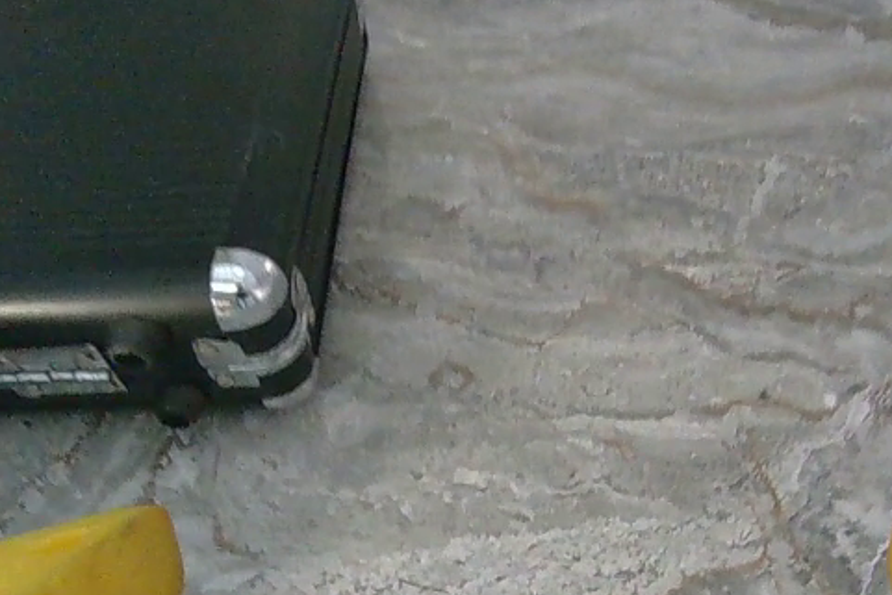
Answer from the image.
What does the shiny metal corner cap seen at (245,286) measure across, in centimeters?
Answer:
Close to 2.0 cm.
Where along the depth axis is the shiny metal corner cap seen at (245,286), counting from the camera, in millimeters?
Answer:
The shiny metal corner cap seen at (245,286) sits about 188 mm away.
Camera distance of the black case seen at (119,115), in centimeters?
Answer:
I'd say 22.4 cm.
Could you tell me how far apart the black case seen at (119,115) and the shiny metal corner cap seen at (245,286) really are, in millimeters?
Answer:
It's about 84 mm.
